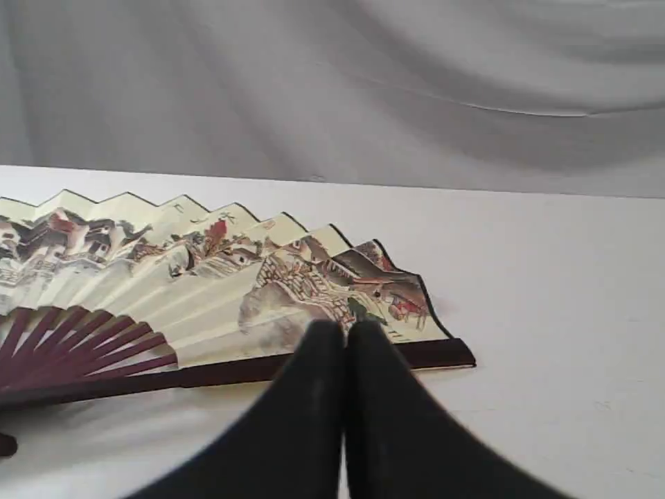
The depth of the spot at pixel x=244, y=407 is 38.2 cm.
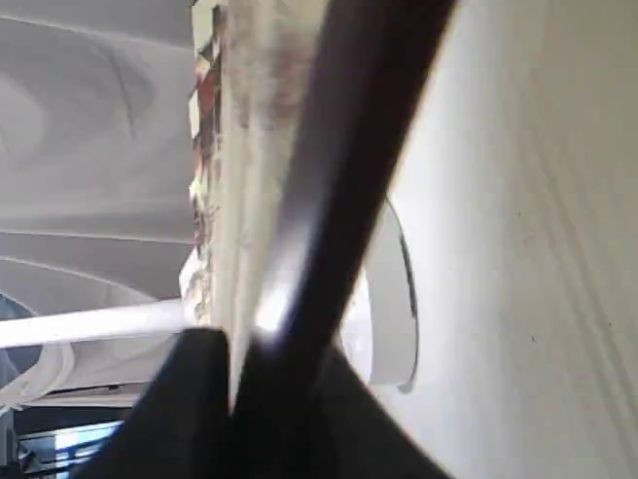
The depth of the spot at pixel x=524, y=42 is 36.9 cm.
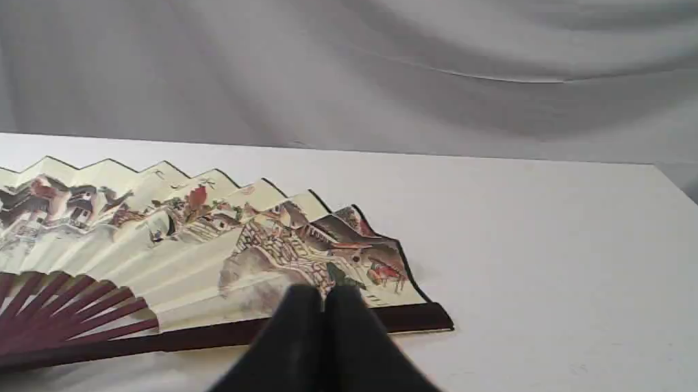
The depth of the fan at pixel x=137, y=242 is 49.1 cm.
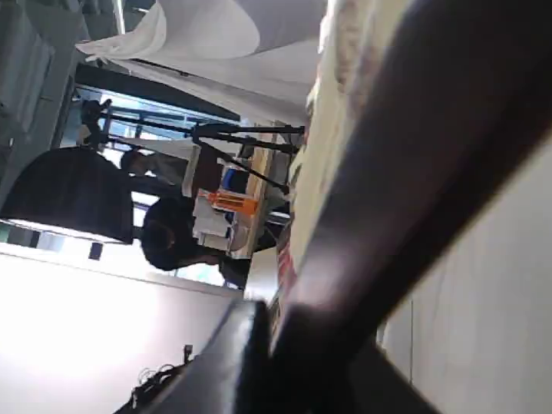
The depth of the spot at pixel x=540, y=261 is 62.9 cm.
